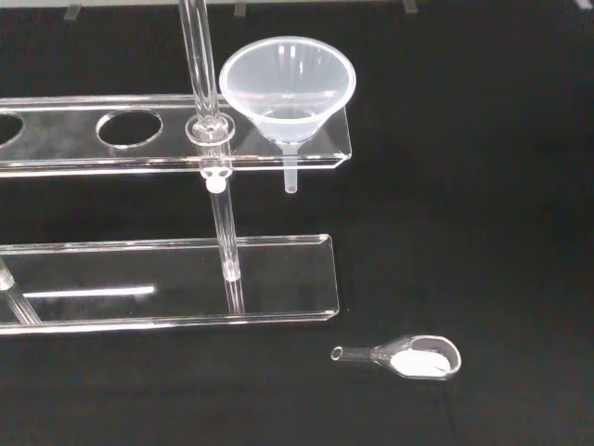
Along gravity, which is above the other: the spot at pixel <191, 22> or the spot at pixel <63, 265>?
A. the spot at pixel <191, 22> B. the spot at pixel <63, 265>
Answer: A.
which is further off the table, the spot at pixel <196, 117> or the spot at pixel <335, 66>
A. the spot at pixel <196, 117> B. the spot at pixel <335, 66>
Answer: B.
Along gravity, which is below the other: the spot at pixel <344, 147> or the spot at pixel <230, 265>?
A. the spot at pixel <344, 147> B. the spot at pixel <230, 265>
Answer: B.
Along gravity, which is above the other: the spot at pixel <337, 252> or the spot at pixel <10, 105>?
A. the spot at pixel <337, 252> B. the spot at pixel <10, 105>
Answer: B.
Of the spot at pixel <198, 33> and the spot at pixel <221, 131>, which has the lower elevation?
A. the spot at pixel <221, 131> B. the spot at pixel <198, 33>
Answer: A.
